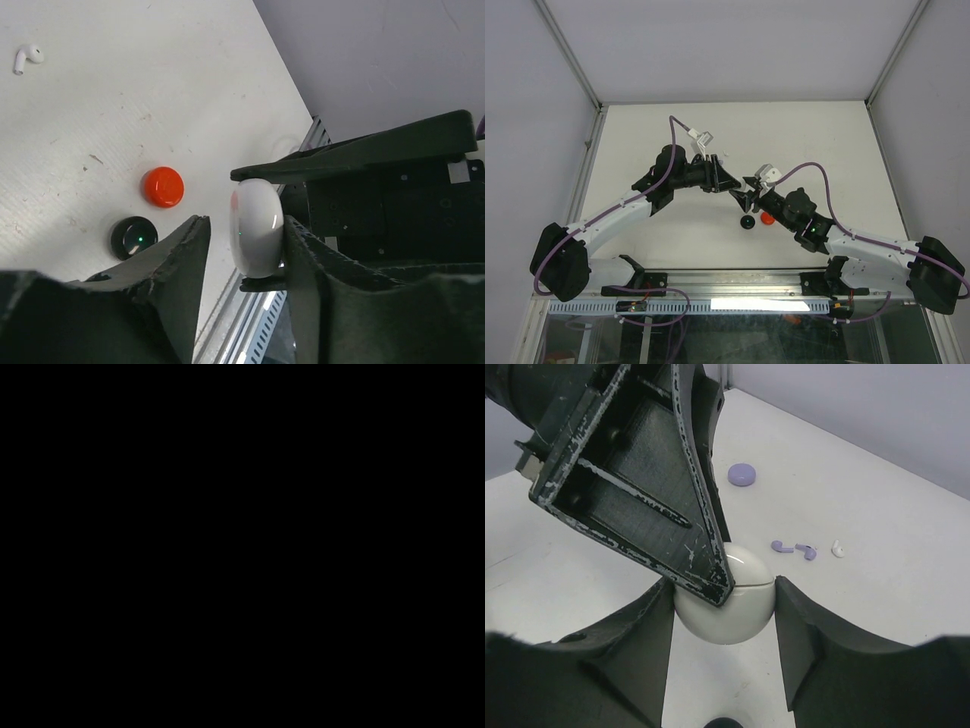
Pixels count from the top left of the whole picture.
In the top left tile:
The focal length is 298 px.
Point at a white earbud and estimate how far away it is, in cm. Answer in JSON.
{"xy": [35, 55], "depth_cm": 26.9}
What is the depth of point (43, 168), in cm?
26.6
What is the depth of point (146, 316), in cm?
6.7
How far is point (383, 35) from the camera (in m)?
0.58
